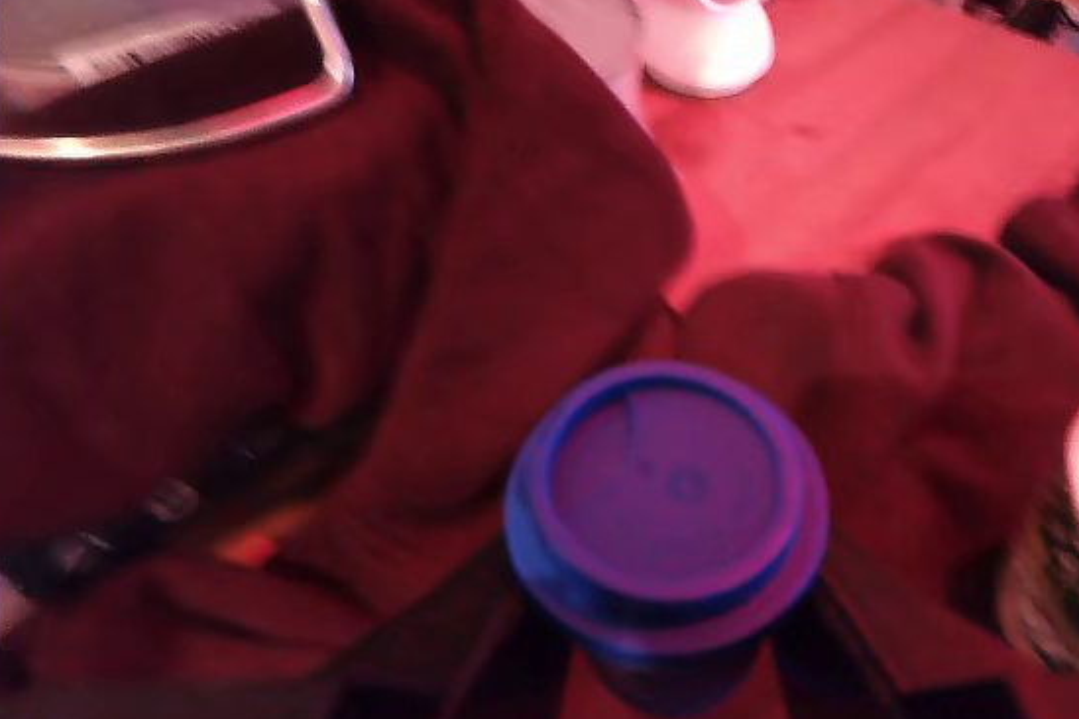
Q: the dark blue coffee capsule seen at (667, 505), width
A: 3.2 cm.
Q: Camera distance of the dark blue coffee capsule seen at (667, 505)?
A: 9.0 cm.
